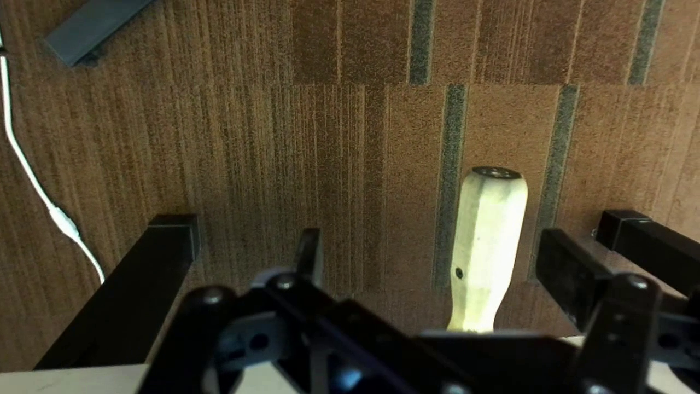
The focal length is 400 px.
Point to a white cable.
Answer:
[32, 180]

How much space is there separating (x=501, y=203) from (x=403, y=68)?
2.675ft

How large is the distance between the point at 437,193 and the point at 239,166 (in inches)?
20.50

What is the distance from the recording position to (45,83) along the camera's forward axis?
0.867m

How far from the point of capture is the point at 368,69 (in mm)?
942

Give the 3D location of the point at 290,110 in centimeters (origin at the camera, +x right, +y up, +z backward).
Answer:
(-14.9, 20.8, -95.1)

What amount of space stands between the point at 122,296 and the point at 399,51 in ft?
2.518

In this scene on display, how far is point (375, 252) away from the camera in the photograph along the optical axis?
1.119 meters

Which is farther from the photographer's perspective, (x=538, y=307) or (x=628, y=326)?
(x=538, y=307)

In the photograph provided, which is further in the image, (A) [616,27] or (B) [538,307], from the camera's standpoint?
(B) [538,307]

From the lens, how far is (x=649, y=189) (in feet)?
3.886

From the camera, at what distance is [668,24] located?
101.4 centimetres

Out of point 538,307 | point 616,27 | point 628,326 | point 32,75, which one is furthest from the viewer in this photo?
point 538,307

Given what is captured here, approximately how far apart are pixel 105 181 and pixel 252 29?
1.639 feet

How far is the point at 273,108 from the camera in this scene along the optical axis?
0.945m

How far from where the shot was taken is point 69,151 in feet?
3.023

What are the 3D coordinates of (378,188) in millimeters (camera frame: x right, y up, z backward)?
(66, 26, -1053)

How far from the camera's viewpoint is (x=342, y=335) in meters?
0.088

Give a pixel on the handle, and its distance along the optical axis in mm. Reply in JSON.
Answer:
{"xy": [489, 247], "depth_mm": 213}
